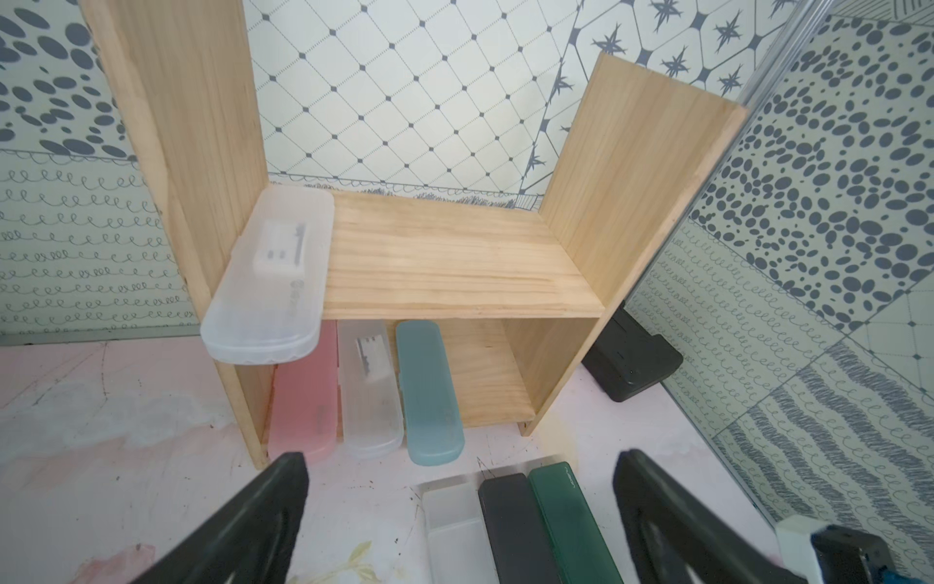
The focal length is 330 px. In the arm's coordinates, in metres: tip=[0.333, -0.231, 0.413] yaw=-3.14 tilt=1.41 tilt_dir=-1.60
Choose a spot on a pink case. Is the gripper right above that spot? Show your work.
Pink case: at (302, 405)
Where the gripper would land: below the picture
Offset right in the picture ≈ -0.145 m
Offset up in the picture ≈ 0.202 m
Picture right, in the arm's axes = (cos(yaw), sin(yaw)) = (cos(-3.14), sin(-3.14)) = (-1.000, -0.002)
Picture up, in the arm's axes = (-sin(yaw), cos(yaw)) = (0.002, -1.000)
Move = offset right × picture right + offset up × picture up = -0.145 × (-1.000, -0.002) + 0.202 × (0.002, -1.000) = (0.145, -0.202) m
Goal = tip + move = (0.333, -0.231) + (0.145, -0.202) = (0.478, -0.433) m
Length of the move = √(0.145² + (-0.202)²) = 0.249 m
Lined up (within 0.02 m)? 0.249 ≥ 0.02, so no
